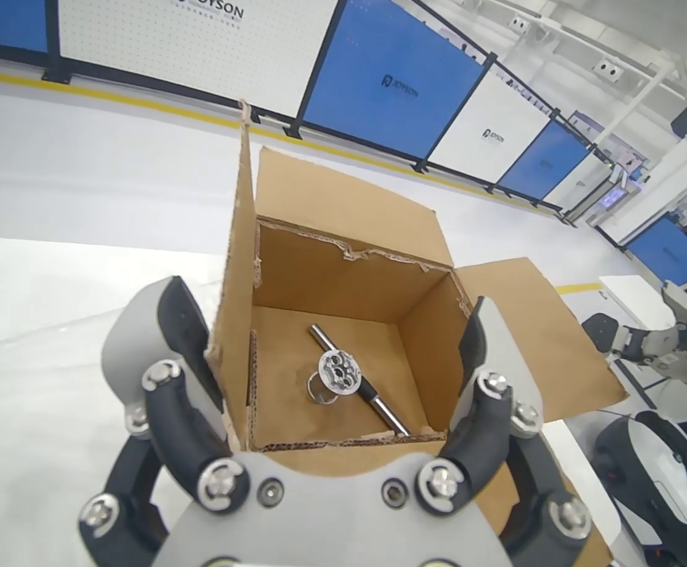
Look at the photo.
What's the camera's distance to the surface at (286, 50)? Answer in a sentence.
In this image, the depth of the surface at (286, 50) is roughly 1.88 meters.

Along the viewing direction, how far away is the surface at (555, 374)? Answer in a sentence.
In this image, the depth of the surface at (555, 374) is roughly 0.37 meters.

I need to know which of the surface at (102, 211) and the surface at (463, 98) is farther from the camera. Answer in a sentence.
In terms of distance to the camera, between the surface at (102, 211) and the surface at (463, 98) the larger belongs to the surface at (463, 98).

